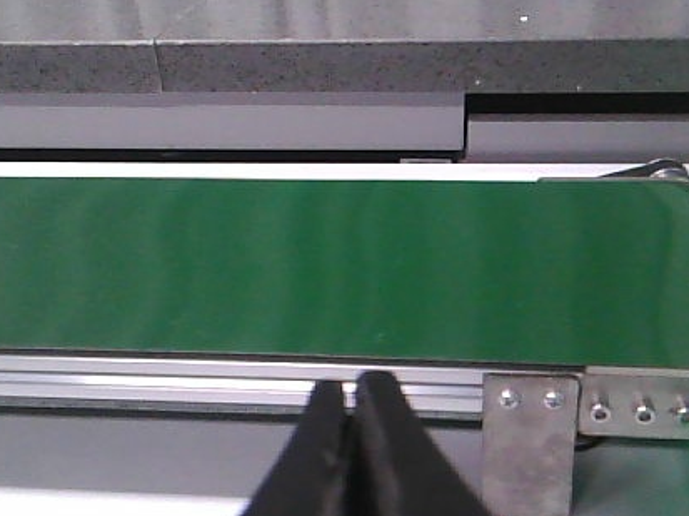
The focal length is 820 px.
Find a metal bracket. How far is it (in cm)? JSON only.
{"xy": [528, 409], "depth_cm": 29.9}
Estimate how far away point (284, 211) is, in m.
0.407
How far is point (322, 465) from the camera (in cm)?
8.7
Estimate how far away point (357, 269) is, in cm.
35.9
